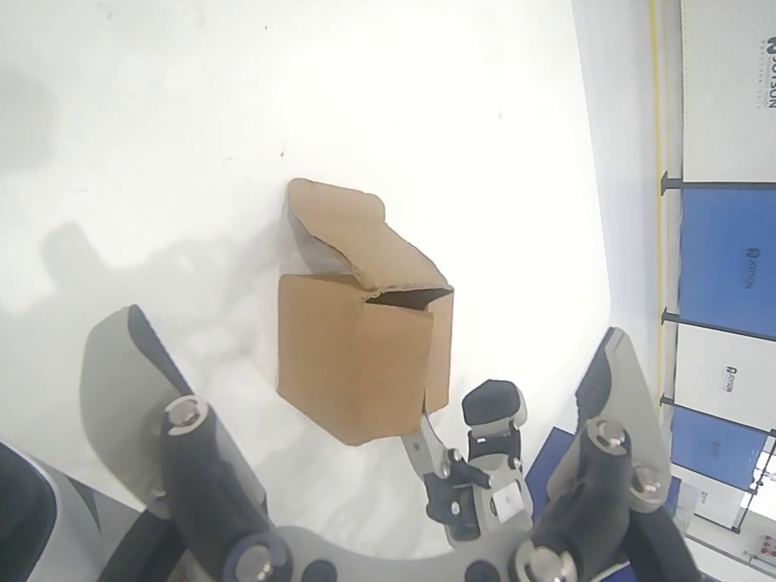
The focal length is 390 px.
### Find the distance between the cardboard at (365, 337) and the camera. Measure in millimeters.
~202 millimeters

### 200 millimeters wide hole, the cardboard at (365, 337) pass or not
yes

